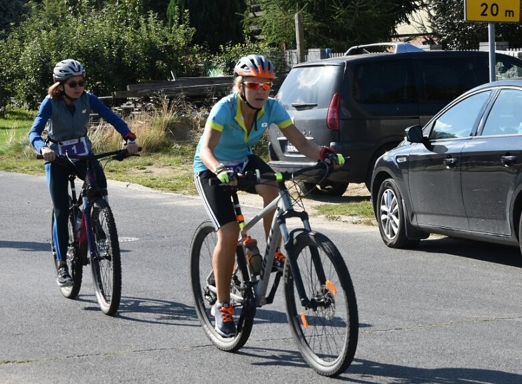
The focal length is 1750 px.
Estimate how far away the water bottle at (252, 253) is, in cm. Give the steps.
Opposite edges: (248, 235), (258, 274)
True span: about 23.3 cm
Apparent span = sqrt((258 - 248)^2 + (274 - 235)^2) = 40 px
Distance from the camera = focal length * true span / apparent span = 1750 * 23.3 / 40 = 1019.4 cm
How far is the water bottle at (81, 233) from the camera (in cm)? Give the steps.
Opposite edges: (79, 210), (84, 262)
True span: about 38.8 cm
Apparent span = sqrt((84 - 79)^2 + (262 - 210)^2) = 52 px
Distance from the camera = focal length * true span / apparent span = 1750 * 38.8 / 52 = 1305.8 cm
